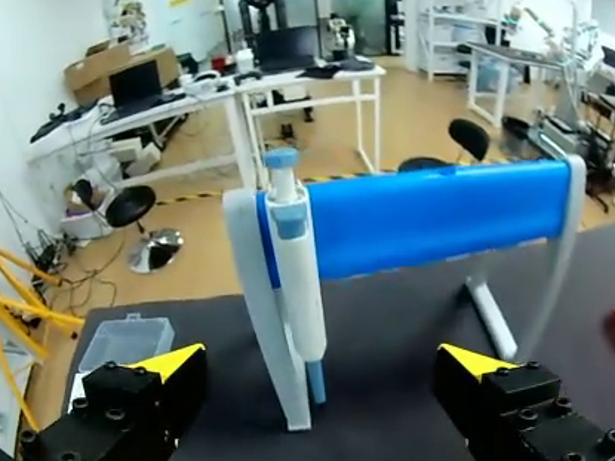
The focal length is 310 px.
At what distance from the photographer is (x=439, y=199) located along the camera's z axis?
20.3cm

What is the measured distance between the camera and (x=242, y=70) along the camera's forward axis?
1587mm

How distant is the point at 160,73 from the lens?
266.2cm

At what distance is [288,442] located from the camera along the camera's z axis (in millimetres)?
304

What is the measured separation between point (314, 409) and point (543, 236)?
31.1 cm

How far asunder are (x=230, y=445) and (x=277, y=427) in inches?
2.50

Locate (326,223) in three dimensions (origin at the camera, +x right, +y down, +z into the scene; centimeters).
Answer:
(1.3, -0.5, 20.6)

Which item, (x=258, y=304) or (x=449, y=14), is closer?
(x=258, y=304)

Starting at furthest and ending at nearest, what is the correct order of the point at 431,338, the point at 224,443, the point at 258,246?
1. the point at 431,338
2. the point at 224,443
3. the point at 258,246

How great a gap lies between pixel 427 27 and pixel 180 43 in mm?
4048

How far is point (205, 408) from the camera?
342 millimetres

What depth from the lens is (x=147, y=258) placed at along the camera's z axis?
1.688 m

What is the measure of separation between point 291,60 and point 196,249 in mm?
1288

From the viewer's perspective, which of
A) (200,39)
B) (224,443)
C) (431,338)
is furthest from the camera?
(200,39)

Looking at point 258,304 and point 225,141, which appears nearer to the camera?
point 258,304

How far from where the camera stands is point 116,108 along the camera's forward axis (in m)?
1.625

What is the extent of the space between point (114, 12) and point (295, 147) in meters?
3.127

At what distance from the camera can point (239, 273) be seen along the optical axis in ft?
0.684

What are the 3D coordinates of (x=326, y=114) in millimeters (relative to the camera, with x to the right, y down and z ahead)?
(185, -1144, 2967)

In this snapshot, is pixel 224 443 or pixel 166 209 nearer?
pixel 224 443

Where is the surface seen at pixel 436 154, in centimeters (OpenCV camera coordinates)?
(97.7, -58.0, 221.2)

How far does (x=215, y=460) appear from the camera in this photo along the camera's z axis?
0.289 m

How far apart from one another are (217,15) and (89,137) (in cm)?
422.4
